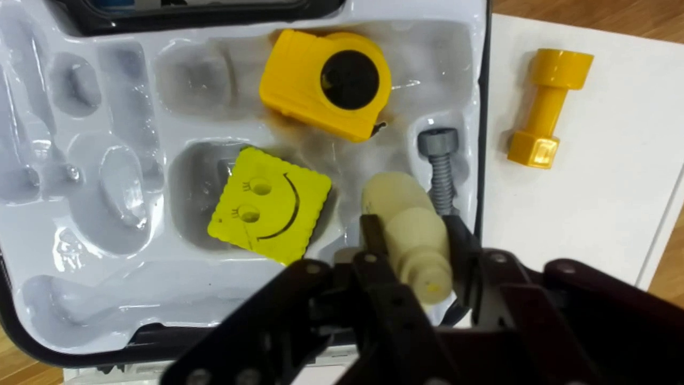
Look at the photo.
### Counting objects from the left edge of the photo, would the yellow sponge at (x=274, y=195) be counted before the grey screw at (x=438, y=140)?
yes

### After rotating the picture half a turn, is the yellow sponge on the right or left of the grey screw at (x=438, y=140)?
right

